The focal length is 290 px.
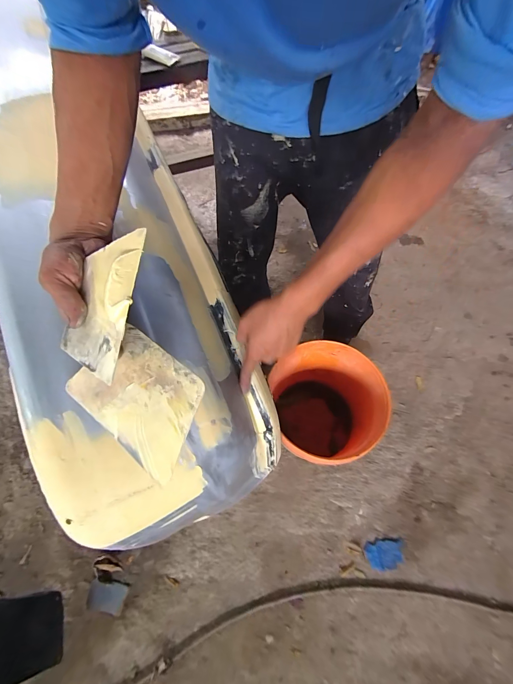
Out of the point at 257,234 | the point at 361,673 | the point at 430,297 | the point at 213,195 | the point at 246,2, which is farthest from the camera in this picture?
the point at 213,195

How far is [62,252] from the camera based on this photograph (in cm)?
28.9

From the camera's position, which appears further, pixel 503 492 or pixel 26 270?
pixel 503 492

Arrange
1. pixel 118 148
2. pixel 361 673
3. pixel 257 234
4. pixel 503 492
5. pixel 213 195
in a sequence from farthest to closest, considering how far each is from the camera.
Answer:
pixel 213 195 > pixel 503 492 > pixel 361 673 > pixel 257 234 > pixel 118 148

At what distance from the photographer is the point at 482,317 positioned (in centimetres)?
113.2

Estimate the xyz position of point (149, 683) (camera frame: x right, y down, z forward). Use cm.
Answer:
(-28.3, 89.9, 75.3)

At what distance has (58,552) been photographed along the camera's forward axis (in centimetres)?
84.8

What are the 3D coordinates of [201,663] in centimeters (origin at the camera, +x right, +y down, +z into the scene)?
(-14.6, 85.6, 76.1)

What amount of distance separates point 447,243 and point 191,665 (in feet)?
5.988

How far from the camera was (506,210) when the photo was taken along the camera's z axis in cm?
149.2

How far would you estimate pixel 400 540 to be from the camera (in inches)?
34.59

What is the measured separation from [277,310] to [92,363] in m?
0.214

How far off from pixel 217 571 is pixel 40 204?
101.0cm

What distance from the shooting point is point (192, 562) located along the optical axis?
34.06 inches

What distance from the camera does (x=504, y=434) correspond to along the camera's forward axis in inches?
39.10

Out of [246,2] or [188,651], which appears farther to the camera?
[188,651]

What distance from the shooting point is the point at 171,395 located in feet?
0.855

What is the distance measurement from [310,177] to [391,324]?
2.720 feet

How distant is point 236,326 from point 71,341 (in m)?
0.235

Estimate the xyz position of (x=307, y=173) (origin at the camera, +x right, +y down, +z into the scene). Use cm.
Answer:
(10.1, -33.3, 56.7)

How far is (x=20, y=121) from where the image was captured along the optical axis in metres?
0.432

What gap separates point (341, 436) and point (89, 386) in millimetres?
826

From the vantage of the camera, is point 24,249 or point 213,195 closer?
point 24,249
